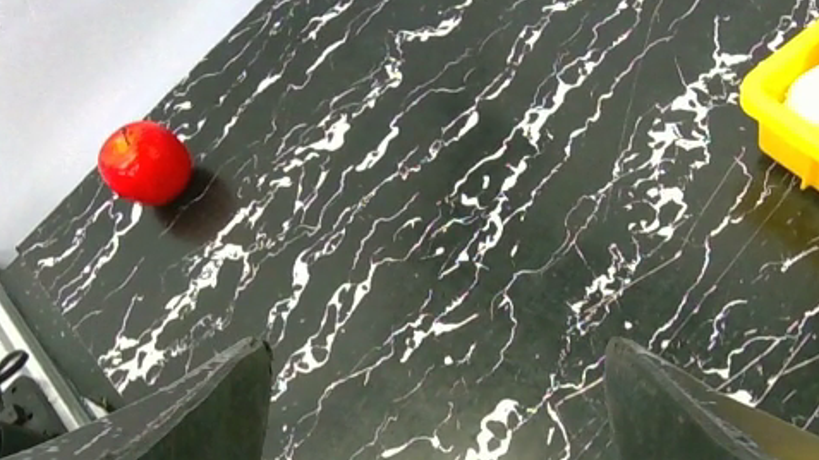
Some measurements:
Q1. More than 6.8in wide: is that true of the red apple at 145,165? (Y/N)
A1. N

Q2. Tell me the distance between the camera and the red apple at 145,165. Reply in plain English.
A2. It's about 23.8in away.

